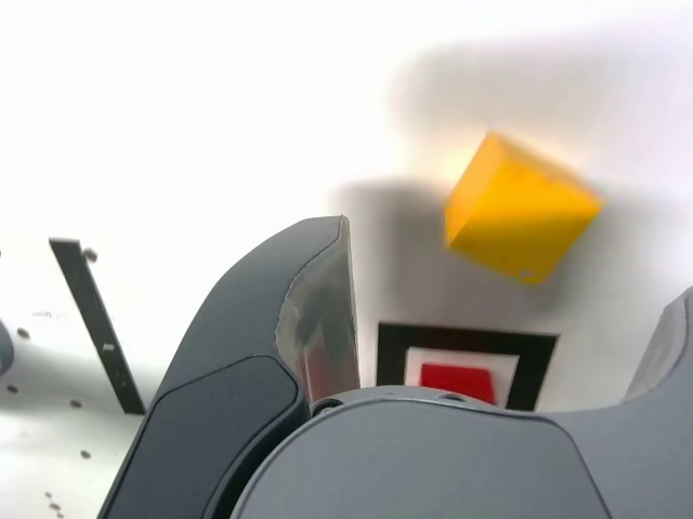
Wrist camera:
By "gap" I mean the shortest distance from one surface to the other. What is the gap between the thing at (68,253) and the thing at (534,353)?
17.1 cm

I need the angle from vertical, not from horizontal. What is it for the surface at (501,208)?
90°

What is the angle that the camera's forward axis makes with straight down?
32°

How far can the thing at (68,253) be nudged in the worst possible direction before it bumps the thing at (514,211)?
20.4 cm

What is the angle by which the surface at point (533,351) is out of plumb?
90°

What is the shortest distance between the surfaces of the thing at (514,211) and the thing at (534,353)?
6.7 cm

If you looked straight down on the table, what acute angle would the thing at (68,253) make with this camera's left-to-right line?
88°

